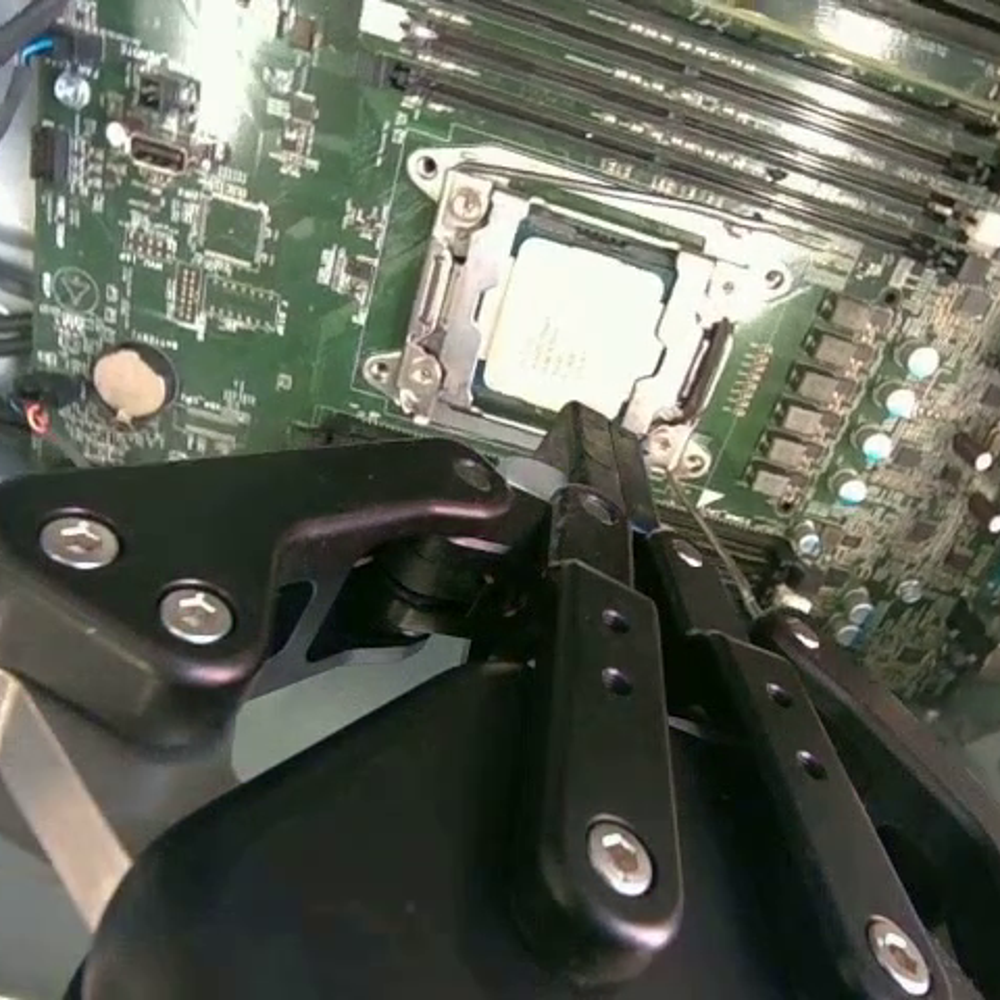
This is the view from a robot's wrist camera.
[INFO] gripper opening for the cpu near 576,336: 0.046 m
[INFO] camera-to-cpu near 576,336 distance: 0.219 m
